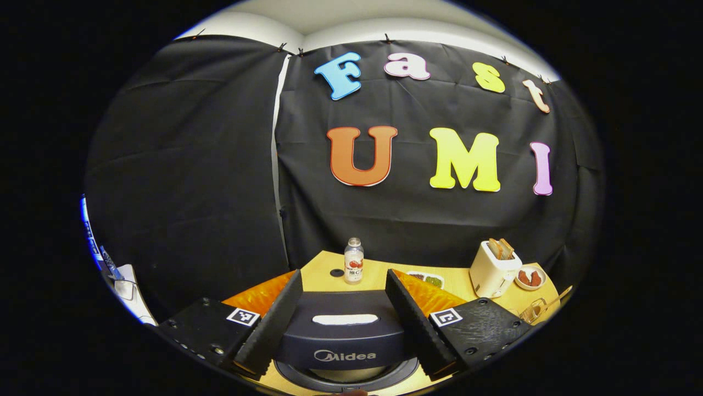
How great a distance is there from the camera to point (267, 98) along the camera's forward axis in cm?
67.8

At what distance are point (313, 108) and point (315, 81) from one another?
8.36 inches

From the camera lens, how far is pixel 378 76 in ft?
2.072

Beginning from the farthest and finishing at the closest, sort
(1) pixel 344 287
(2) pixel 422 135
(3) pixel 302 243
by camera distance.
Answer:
(3) pixel 302 243, (2) pixel 422 135, (1) pixel 344 287

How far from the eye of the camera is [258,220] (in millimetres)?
774

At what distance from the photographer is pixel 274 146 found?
80.1cm

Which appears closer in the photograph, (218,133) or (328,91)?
(218,133)

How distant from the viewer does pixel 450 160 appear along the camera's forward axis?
62.1 cm

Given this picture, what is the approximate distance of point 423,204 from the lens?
0.688 meters

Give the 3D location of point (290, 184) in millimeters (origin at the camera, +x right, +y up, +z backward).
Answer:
(-297, 85, -826)

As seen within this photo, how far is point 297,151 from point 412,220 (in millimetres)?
625

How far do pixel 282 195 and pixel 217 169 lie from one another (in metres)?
0.361

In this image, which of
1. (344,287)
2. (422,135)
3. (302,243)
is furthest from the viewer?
(302,243)

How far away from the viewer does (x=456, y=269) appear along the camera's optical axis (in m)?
0.575

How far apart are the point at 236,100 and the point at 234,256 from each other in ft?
2.737

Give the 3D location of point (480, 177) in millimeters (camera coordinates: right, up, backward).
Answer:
(543, 104, -583)

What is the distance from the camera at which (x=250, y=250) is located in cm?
74.0

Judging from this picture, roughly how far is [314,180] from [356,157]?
0.218 meters

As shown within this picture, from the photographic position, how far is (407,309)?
3.38 inches

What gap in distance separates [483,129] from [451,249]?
62.0 cm

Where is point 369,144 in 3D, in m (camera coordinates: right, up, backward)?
(0.081, 0.266, -0.715)

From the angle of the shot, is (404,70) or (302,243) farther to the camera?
(302,243)

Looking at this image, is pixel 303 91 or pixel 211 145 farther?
pixel 303 91
